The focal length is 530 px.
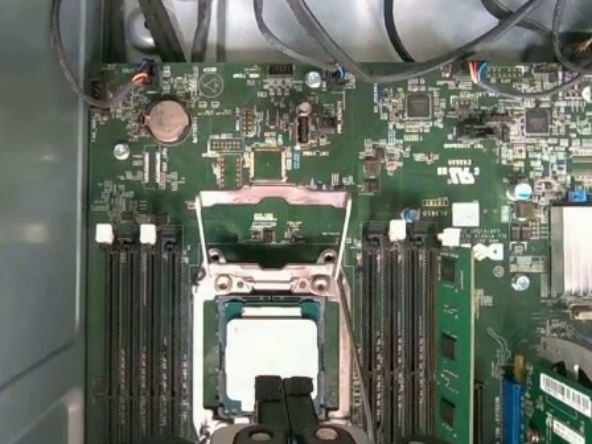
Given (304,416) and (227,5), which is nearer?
(304,416)

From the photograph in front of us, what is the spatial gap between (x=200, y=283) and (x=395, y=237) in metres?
0.094

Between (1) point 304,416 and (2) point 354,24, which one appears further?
(2) point 354,24

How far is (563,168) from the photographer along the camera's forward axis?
0.868 feet

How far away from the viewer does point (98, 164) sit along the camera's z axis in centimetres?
25.2

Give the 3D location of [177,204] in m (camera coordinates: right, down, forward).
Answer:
(-0.058, -0.009, 0.254)

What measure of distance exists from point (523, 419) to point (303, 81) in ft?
0.615

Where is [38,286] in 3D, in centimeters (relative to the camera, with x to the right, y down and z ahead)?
(-10.3, 2.6, 20.4)

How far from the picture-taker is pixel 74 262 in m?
0.241

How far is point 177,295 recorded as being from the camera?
25.1 cm

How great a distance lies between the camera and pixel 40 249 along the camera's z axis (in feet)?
0.673

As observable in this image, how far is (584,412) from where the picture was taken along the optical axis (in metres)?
0.206

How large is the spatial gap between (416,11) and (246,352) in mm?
193

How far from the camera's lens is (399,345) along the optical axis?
0.260 m

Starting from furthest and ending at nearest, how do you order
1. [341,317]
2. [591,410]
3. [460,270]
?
[341,317] > [460,270] > [591,410]

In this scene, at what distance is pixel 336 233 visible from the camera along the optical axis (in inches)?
10.19

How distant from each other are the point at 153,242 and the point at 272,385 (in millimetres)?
116

